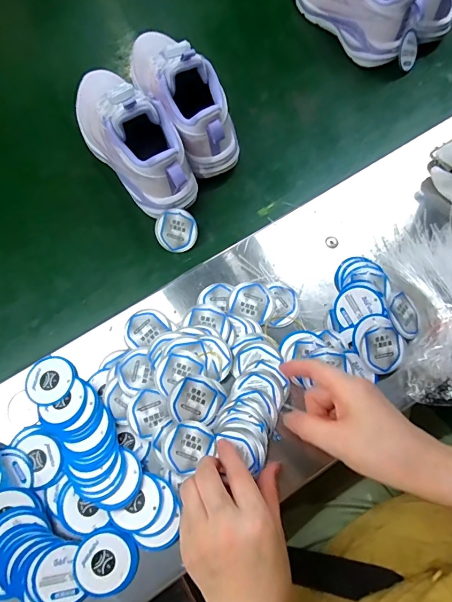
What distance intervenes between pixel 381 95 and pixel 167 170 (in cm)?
33.2

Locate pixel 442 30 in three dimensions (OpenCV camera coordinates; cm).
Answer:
(29.1, -36.4, 52.8)

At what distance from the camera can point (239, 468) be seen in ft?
1.054

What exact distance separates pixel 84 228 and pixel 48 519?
11.85 inches

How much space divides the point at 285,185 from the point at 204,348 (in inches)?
9.20

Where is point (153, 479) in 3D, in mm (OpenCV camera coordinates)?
(-65, 161, 354)

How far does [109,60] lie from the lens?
1.782 ft

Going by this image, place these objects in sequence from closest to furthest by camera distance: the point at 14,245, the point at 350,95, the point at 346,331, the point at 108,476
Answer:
the point at 108,476 < the point at 346,331 < the point at 14,245 < the point at 350,95

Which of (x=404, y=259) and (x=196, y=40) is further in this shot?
(x=196, y=40)

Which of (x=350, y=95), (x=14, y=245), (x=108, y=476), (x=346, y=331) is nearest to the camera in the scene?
(x=108, y=476)

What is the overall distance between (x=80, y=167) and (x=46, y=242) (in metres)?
0.102

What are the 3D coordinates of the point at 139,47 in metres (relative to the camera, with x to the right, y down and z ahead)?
(-0.104, -0.304, 0.472)

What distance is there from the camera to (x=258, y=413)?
1.200ft

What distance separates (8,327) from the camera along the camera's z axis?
0.432 meters

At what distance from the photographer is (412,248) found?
423 mm

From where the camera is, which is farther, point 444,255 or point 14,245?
point 14,245

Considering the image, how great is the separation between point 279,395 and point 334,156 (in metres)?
0.313

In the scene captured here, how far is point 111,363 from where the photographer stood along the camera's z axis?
0.391 meters

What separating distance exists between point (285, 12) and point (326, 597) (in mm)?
716

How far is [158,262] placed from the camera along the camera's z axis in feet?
1.489

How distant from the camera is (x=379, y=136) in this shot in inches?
20.14

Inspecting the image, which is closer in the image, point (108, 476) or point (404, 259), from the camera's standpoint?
point (108, 476)

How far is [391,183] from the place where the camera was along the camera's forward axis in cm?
47.3
